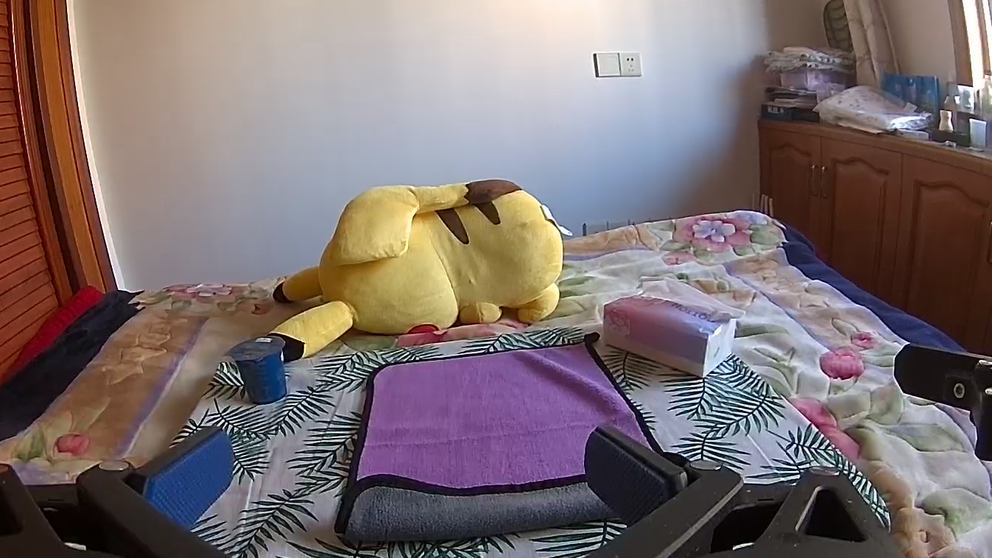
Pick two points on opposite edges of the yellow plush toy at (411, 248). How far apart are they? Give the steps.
Actual size: about 21.0 cm
Opposite edges: (402, 186), (423, 324)
Size in the image = sqrt((423 - 402)^2 + (324 - 186)^2) = 140 px
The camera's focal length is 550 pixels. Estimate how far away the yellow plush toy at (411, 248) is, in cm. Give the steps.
Depth = focal length * actual size / size in the image = 550 * 21.0 / 140 = 82.5 cm
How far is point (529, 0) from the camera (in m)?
1.564
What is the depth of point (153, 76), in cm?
162.3
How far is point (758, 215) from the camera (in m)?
1.041
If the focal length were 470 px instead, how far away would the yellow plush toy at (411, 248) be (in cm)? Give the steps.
Depth = focal length * actual size / size in the image = 470 * 21.0 / 140 = 70.5 cm
